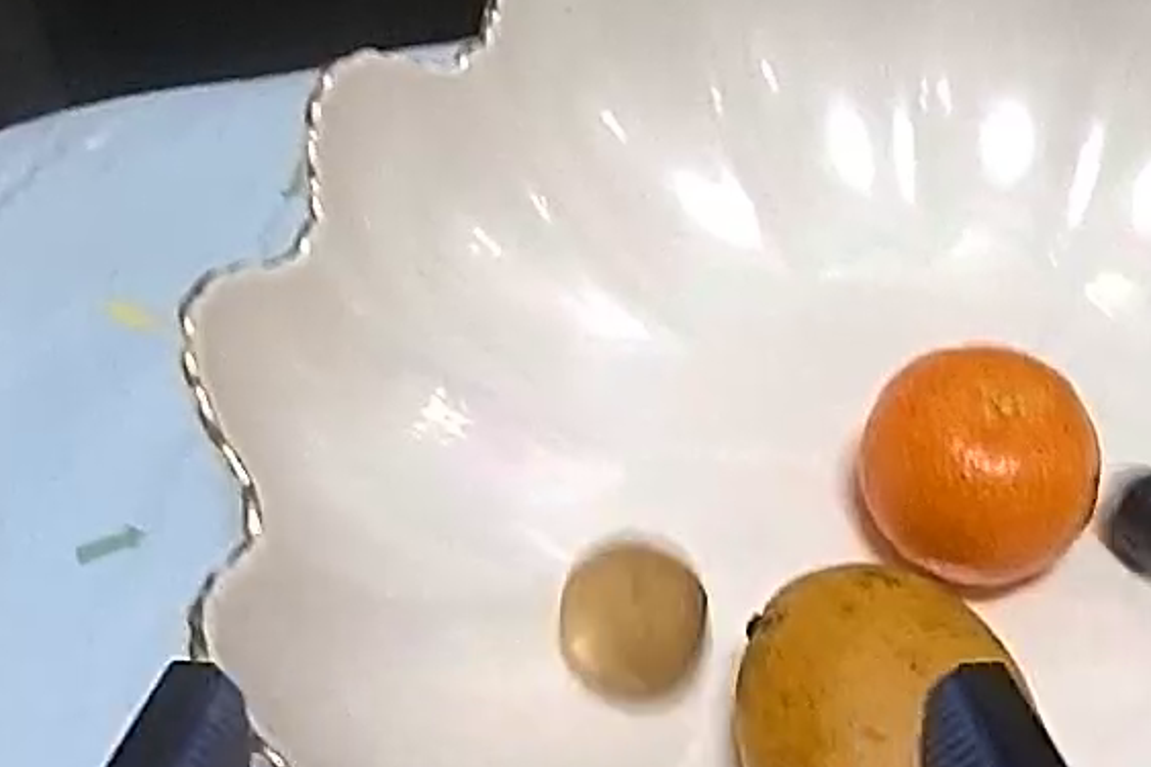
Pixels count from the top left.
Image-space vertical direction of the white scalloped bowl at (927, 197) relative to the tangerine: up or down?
up
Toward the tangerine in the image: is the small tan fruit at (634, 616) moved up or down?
up
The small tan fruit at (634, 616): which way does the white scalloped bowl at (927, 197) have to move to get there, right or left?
left
